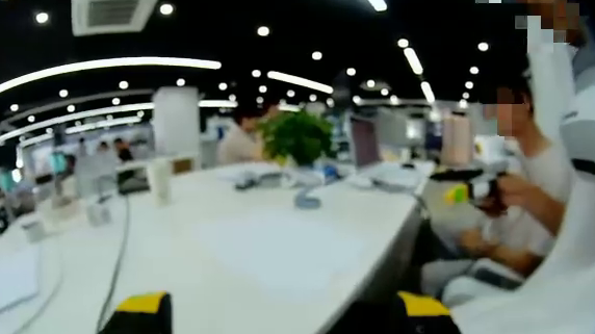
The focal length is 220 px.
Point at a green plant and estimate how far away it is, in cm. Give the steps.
Pixel: (299, 134)
Edge pixels: (264, 141), (330, 136)
Size in the image = √((330 - 264)² + (141 - 136)²) = 66 px
Actual size ≈ 25.9 cm
Depth = focal length × actual size / size in the image = 220 × 25.9 / 66 = 86.3 cm
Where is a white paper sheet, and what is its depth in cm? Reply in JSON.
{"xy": [292, 253], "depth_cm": 35.6}
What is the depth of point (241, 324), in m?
0.206
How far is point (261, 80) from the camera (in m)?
5.569
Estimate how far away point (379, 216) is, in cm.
48.7
